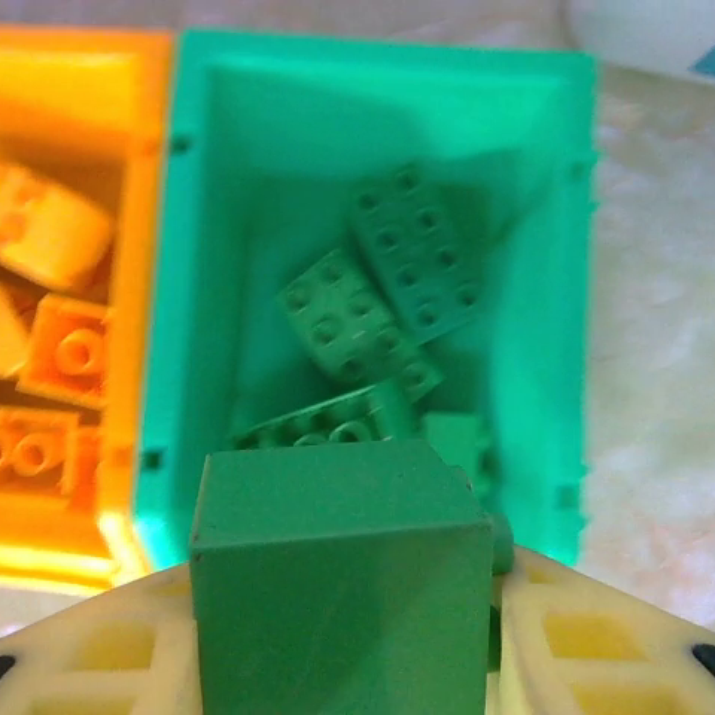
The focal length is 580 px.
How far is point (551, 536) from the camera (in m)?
0.15
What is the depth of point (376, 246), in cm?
21.6
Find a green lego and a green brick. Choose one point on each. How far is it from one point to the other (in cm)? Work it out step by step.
Green lego: pixel (340, 562), depth ≈ 6.6 cm
Green brick: pixel (373, 413), depth ≈ 19.2 cm
Gap in the image plane ≈ 1.2 cm
Depth gap = 19.2 - 6.6 = 12.6 cm
Distance = √(gap in the image plane² + depth gap²) = √(1.2² + 12.6²) = 12.7 cm
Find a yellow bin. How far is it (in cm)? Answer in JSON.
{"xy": [69, 103], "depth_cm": 19.3}
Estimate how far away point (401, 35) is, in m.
0.24
